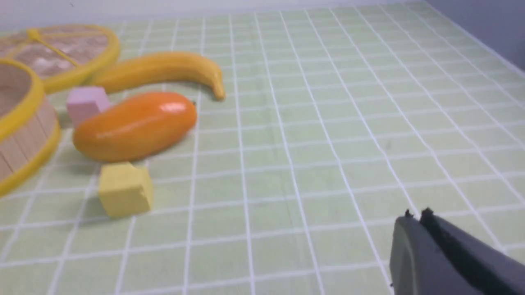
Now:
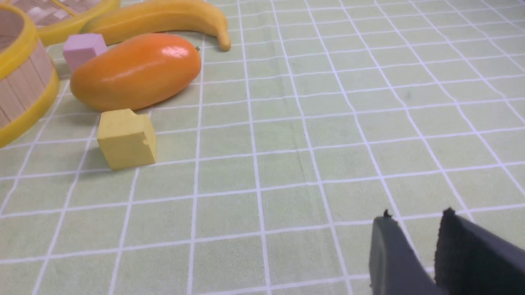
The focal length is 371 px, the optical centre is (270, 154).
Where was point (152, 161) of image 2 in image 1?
[148, 209]
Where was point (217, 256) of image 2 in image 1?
out of view
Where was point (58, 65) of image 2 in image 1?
[60, 114]
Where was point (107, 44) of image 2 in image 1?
[108, 93]
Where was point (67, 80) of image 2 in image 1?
[68, 129]
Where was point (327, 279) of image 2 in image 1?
out of view
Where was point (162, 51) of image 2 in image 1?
[161, 107]
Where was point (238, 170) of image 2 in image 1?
[229, 218]
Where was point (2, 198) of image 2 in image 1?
[4, 246]
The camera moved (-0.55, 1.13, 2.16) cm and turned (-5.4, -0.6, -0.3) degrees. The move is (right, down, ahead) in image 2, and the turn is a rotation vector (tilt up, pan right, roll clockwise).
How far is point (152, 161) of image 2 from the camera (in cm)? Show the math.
In image 1: (148, 209)
Lens distortion: small
Without the rotation = (148, 209) rotated by (5.4, 0.6, 0.3) degrees = (153, 173)
Shift in y = 173 − 161 = 12 px
Pixels from centre = 173 − 154 = 19 px
Depth = (focal length × move down − pixels from centre × move ahead) / shift = (371 × 1.13 − 19 × 2.16) / 12 = (419.23 − 41.04) / 12 = 378.19 / 12 = 31.5 cm
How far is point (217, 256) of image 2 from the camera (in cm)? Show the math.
In image 1: out of view, so can't triangulate
Depth by eye ≈ 24.3 cm
